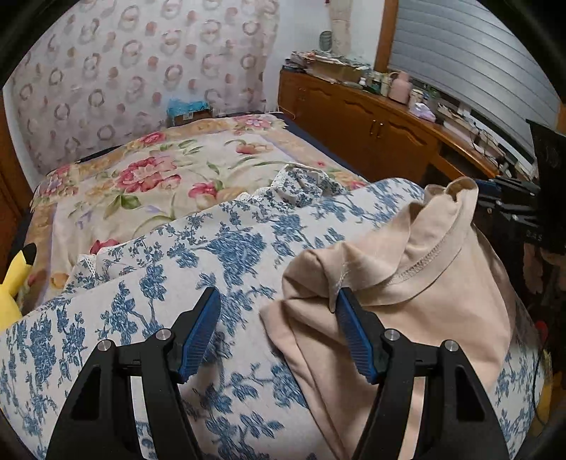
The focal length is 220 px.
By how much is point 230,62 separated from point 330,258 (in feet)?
6.022

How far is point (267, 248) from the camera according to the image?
181mm

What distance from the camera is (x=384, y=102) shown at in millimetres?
995

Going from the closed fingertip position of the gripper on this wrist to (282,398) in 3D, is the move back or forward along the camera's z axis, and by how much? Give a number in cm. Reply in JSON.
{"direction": "back", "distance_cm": 2.5}

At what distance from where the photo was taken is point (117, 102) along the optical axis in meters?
1.023

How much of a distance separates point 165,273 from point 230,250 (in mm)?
56

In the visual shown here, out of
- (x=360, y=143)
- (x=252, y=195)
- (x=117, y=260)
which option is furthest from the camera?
(x=360, y=143)

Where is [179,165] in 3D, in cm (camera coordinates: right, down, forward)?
(-37.2, -27.3, 73.4)

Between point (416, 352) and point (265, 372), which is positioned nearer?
point (416, 352)

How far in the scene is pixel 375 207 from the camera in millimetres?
235

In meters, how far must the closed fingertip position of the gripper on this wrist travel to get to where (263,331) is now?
0.029

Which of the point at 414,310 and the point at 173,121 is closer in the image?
the point at 414,310

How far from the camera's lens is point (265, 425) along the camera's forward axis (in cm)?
9.3

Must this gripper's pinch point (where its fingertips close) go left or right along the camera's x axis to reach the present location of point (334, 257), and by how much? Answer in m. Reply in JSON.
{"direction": "right", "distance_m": 0.031}

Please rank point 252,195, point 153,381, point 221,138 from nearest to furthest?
point 153,381 < point 252,195 < point 221,138

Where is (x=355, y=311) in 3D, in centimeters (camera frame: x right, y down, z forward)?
(3.4, 3.2, 8.8)

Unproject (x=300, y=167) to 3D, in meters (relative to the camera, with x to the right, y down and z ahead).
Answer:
(0.075, -0.240, 0.720)

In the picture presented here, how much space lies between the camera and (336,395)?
9.9cm

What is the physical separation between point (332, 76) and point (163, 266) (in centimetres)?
159.5

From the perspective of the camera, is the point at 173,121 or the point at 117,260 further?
the point at 173,121

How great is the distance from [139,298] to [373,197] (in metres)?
0.263

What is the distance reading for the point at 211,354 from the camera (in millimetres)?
121

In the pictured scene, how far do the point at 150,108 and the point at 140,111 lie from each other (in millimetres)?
84

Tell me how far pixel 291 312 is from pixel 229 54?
1858mm

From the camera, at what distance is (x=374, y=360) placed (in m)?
0.061

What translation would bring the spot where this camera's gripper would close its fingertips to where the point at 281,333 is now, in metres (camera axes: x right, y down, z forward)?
(0.002, 0.025, -0.003)

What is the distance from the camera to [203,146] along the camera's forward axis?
0.840 m
